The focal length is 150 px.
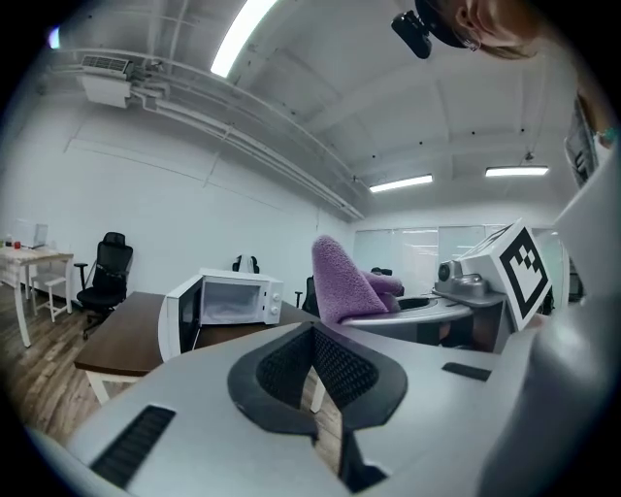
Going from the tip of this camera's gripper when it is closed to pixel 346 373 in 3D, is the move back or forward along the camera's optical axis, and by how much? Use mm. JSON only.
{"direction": "back", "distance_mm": 46}

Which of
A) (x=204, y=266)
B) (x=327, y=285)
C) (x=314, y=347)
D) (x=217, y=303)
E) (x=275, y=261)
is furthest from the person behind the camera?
(x=275, y=261)

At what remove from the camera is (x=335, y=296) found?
0.119 meters

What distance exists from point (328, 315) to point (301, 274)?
3.100 meters

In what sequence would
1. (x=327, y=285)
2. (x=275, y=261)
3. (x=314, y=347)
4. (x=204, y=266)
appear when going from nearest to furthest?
(x=314, y=347)
(x=327, y=285)
(x=204, y=266)
(x=275, y=261)

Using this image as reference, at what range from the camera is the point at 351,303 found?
113 mm

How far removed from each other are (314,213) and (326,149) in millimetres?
1596

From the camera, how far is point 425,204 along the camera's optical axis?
9.712 feet

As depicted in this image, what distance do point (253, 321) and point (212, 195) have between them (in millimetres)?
2150

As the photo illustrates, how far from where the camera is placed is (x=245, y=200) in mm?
2363

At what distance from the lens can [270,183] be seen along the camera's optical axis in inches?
105.62

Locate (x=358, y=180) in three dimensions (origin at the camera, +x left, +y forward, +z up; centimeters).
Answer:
(-95.5, 266.8, 139.4)

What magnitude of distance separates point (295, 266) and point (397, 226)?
2725 millimetres

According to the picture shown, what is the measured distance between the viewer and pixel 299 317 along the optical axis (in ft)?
3.186

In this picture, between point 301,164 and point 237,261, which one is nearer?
point 237,261

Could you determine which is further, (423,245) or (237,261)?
(423,245)

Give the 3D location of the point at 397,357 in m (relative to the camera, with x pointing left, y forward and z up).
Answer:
(-0.038, 0.050, -0.047)

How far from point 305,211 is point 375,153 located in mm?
2096

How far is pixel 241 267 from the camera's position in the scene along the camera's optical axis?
84.23 inches

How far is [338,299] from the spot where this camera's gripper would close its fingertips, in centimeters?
2.1

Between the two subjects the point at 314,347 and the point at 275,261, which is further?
the point at 275,261

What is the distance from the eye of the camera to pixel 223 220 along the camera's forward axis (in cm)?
211.7

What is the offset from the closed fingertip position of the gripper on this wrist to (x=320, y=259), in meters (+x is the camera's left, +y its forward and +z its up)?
(-0.001, 0.016, 0.045)

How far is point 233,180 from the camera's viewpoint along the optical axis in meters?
2.194

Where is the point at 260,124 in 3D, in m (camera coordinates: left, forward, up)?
(0.872, 2.037, 2.207)

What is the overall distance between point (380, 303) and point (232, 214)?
257.1 centimetres

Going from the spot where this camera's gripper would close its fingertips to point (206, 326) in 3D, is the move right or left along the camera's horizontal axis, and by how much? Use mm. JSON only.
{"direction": "left", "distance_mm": 509}
